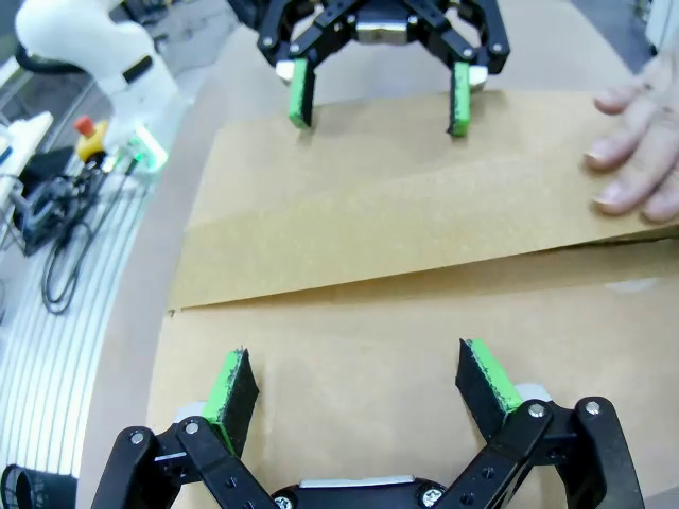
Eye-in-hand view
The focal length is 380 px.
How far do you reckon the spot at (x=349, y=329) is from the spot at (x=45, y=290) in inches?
25.8 in
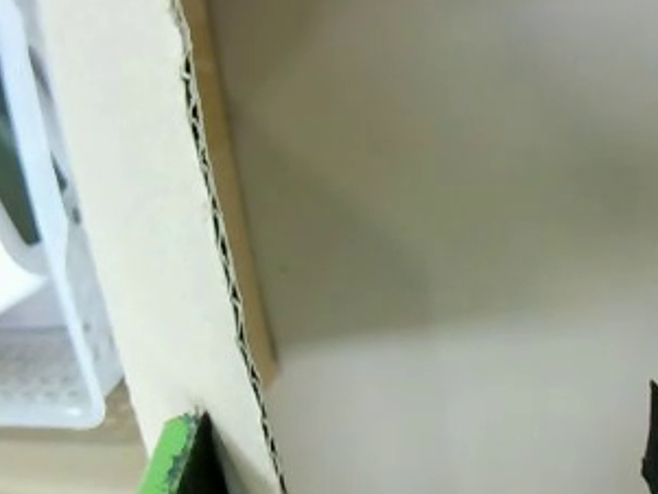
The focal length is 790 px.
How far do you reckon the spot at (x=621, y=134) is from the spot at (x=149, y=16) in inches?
7.4 in
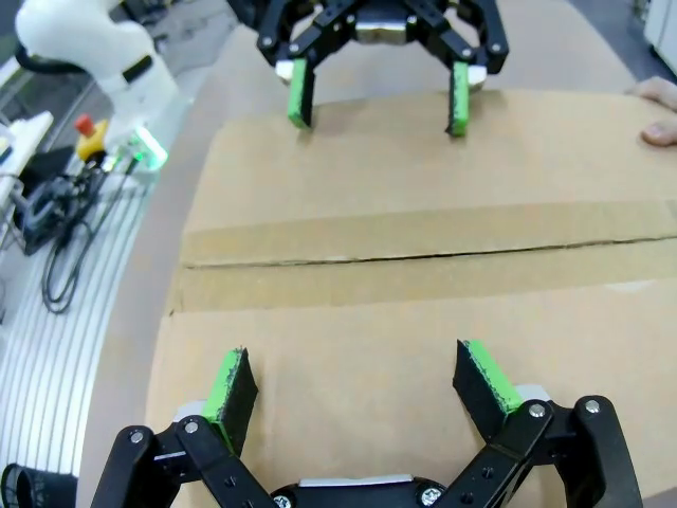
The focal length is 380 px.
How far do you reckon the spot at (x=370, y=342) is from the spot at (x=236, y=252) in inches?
3.1 in
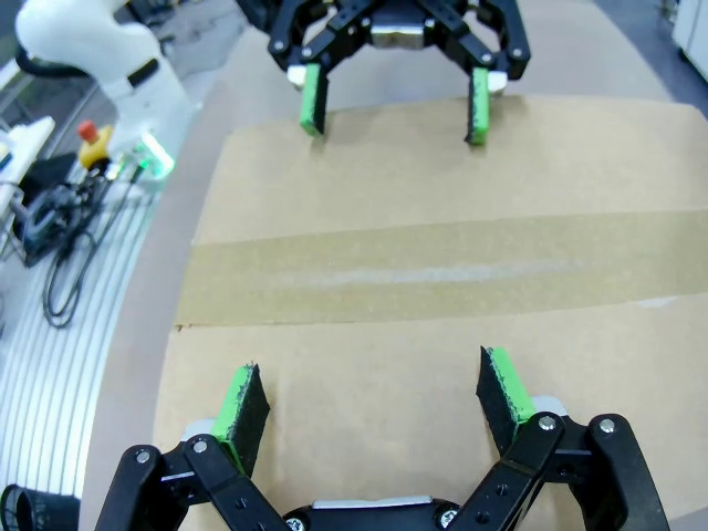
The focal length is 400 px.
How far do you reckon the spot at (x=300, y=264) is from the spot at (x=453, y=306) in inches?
2.8 in
